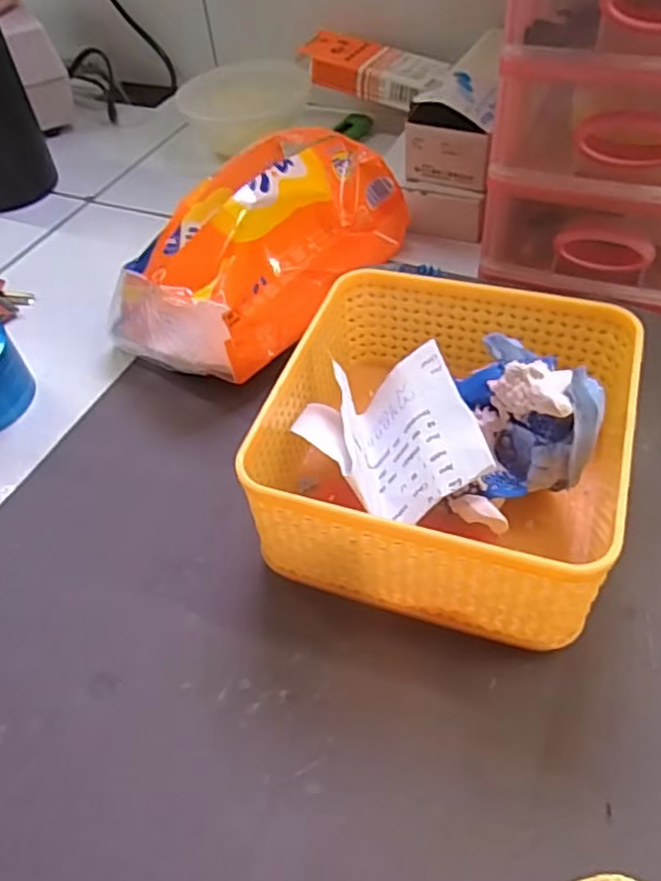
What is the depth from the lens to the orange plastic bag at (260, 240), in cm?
37.1
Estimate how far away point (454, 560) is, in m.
0.241
